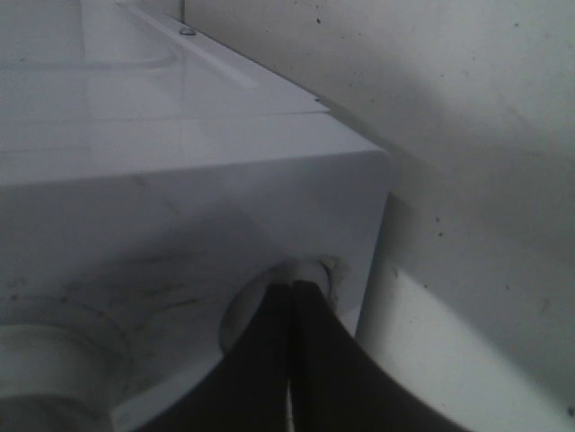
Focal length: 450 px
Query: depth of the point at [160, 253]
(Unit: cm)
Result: 9.8 cm
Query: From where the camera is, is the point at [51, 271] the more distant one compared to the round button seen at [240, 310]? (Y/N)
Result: N
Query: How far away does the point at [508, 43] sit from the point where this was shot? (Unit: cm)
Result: 10.6 cm
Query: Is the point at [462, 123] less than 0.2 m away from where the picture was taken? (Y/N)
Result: Y
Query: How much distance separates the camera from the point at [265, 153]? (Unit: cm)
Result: 10.6 cm
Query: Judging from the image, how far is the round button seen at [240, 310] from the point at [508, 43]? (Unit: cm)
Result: 9.1 cm
